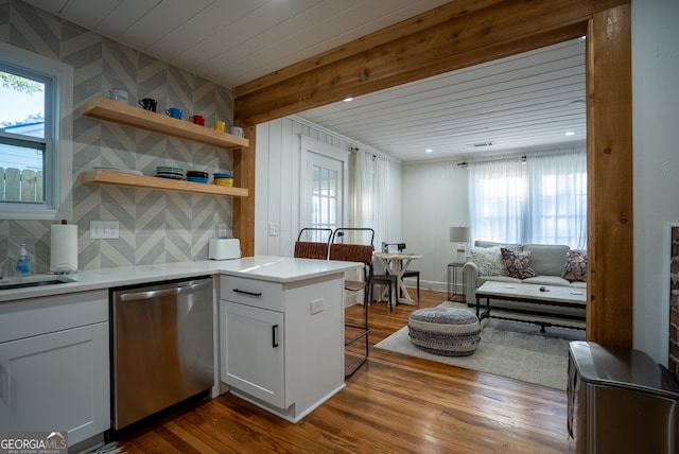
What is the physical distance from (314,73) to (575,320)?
152 inches

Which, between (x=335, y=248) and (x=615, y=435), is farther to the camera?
(x=335, y=248)

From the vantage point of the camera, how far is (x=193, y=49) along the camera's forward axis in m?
2.34

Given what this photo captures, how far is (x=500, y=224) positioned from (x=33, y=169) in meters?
5.88

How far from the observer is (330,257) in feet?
9.52

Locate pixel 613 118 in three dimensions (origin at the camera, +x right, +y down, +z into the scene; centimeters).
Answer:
(126, -50, 142)

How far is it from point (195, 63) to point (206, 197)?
111 cm

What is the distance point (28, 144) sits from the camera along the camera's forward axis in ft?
6.29

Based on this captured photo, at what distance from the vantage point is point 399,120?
386 centimetres

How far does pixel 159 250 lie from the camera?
2.47 meters

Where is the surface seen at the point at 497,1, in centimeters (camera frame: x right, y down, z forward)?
(87, -125, 172)

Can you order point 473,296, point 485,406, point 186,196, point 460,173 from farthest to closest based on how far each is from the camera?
point 460,173
point 473,296
point 186,196
point 485,406

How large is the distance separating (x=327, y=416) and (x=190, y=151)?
233cm

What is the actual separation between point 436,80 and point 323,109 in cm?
131

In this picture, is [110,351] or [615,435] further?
[110,351]

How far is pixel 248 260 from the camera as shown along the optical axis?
8.95 feet

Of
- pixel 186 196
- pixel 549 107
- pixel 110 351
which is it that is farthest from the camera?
pixel 549 107

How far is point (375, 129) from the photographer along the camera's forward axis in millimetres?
4273

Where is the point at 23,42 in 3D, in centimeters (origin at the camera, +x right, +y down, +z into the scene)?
(-188, -110, 185)

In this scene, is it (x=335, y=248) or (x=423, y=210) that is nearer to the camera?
(x=335, y=248)

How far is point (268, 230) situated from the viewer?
3402mm

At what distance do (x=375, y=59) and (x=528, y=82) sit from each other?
5.18 ft

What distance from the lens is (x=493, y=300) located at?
4301mm
